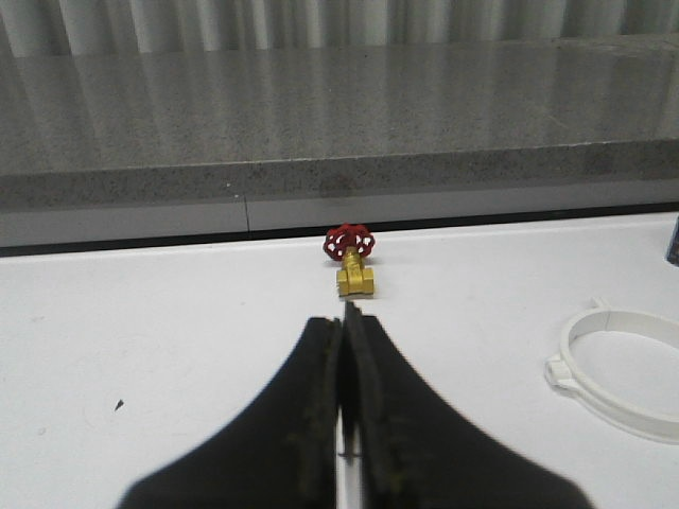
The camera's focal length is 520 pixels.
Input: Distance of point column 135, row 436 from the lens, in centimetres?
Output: About 36.1 centimetres from the camera.
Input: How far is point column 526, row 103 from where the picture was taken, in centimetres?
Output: Point column 526, row 103 sits about 67.6 centimetres away.
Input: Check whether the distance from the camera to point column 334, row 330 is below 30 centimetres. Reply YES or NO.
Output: YES
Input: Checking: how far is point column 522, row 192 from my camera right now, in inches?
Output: Estimated at 23.4 inches.
